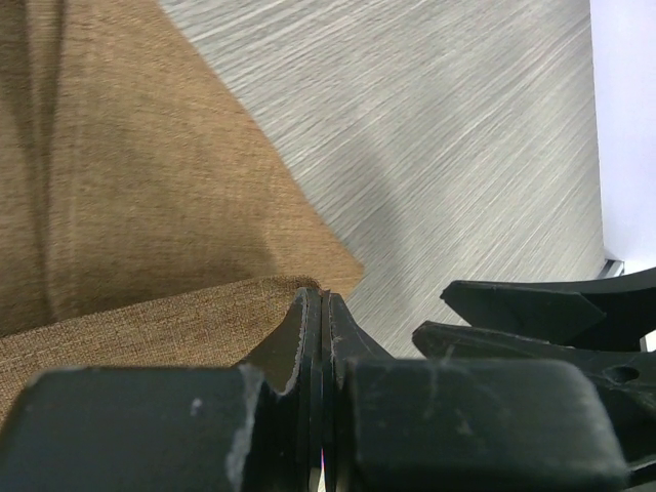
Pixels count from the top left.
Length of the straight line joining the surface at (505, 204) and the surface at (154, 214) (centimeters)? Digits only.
28.0
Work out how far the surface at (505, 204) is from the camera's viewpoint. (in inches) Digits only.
13.1
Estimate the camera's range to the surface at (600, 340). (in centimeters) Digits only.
19.4
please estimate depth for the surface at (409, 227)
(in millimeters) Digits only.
262
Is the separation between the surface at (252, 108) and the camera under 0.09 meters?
No.
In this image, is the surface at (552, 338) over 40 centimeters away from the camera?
No.
